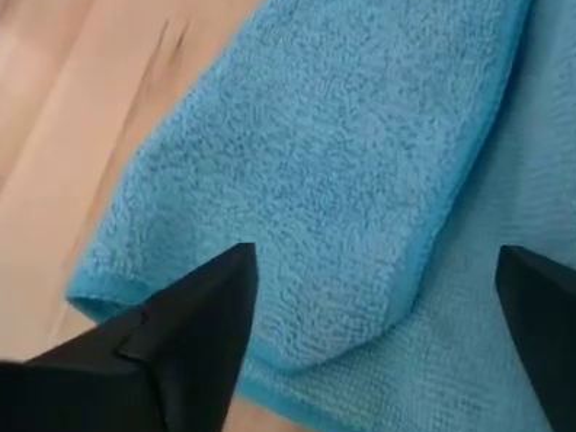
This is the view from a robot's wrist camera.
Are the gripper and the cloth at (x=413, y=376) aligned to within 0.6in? No
